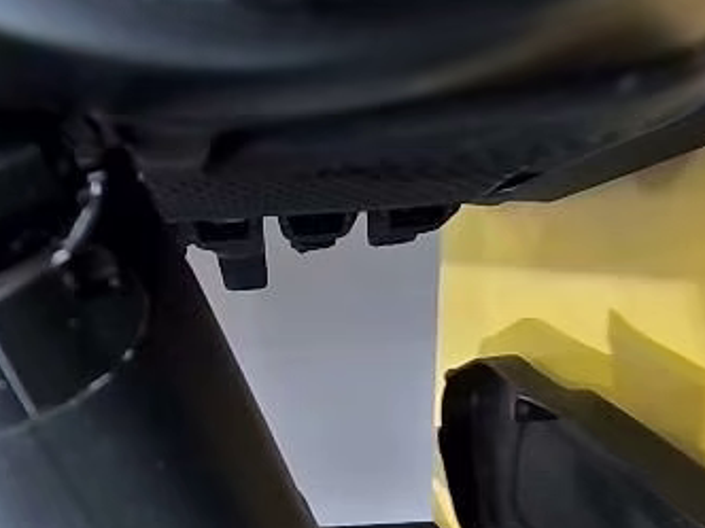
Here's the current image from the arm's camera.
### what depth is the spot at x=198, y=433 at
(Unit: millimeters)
63

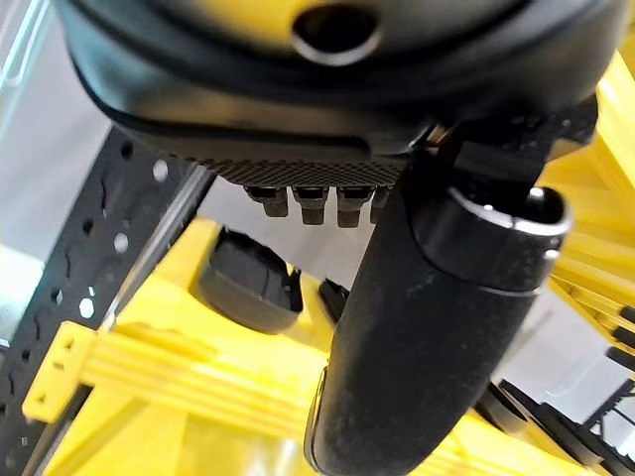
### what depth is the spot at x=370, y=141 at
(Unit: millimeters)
58

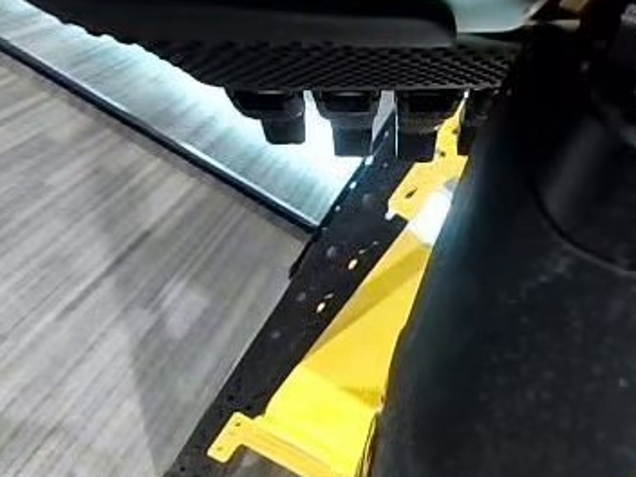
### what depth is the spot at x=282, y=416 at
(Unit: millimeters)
590

